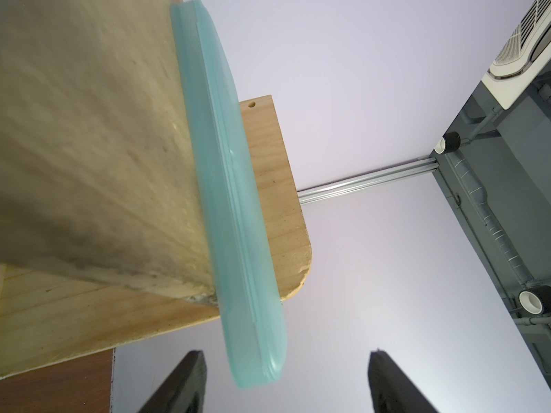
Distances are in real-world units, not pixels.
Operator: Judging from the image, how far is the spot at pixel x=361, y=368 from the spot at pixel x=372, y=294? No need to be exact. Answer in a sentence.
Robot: The segment joining the spot at pixel x=361, y=368 and the spot at pixel x=372, y=294 has a length of 0.16 m.
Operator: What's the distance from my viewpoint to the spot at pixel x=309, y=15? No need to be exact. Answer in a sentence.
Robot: Along the camera's viewing axis, the spot at pixel x=309, y=15 is 0.33 m out.
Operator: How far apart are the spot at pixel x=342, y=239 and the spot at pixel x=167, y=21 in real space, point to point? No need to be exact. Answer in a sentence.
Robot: The spot at pixel x=167, y=21 lies at a distance from the spot at pixel x=342, y=239 of about 0.57 m.
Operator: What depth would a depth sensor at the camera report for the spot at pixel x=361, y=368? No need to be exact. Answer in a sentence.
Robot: The spot at pixel x=361, y=368 is at a depth of 0.49 m.
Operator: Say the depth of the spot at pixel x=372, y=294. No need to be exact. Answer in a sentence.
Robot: The distance between the camera and the spot at pixel x=372, y=294 comes out to 0.55 m.
